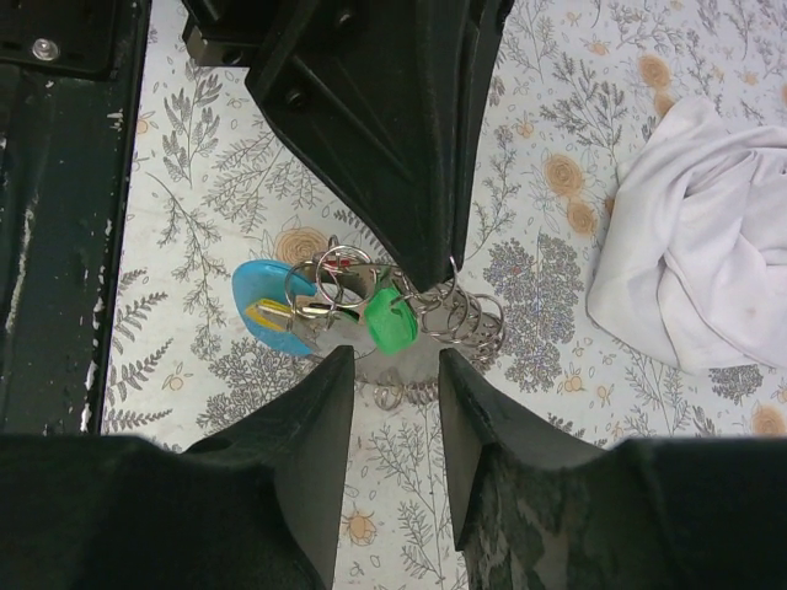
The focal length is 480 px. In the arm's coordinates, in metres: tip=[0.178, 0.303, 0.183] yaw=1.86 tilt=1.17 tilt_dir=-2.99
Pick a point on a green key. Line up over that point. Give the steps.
Green key: pixel (391, 325)
Spot straight below the gripper: (320, 399)
Offset right in the picture ~ 0.004 m
Offset up in the picture ~ 0.016 m
Picture right, in the arm's axes = (cos(yaw), sin(yaw)) = (cos(1.86), sin(1.86)) = (-0.285, 0.958)
Picture up, in the arm's axes = (-sin(yaw), cos(yaw)) = (-0.958, -0.285)
Move = offset right * picture right + offset up * picture up = 0.004 * (-0.285, 0.958) + 0.016 * (-0.958, -0.285) = (-0.016, -0.001) m
Target = tip + move = (0.178, 0.303) + (-0.016, -0.001) = (0.162, 0.302) m
Distance to move = sqrt((-0.016)**2 + (-0.001)**2) = 0.016 m
Lined up before the move (within 0.02 m)? 0.016 < 0.02, so yes
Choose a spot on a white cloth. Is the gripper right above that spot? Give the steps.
White cloth: pixel (690, 288)
Spot straight below the gripper: (320, 399)
Offset right in the picture ~ 0.304 m
Offset up in the picture ~ 0.095 m
Picture right, in the arm's axes = (cos(yaw), sin(yaw)) = (cos(1.86), sin(1.86)) = (-0.285, 0.958)
Picture up, in the arm's axes = (-sin(yaw), cos(yaw)) = (-0.958, -0.285)
Move = offset right * picture right + offset up * picture up = 0.304 * (-0.285, 0.958) + 0.095 * (-0.958, -0.285) = (-0.178, 0.264) m
Target = tip + move = (0.178, 0.303) + (-0.178, 0.264) = (0.000, 0.567) m
Distance to move = sqrt((-0.178)**2 + 0.264**2) = 0.318 m
Lined up (within 0.02 m)? 0.318 >= 0.02, so no
